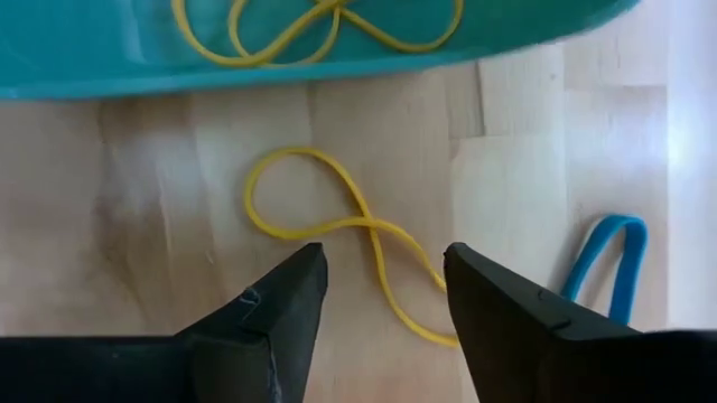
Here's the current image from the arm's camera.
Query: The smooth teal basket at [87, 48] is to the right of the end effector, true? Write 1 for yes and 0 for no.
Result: 0
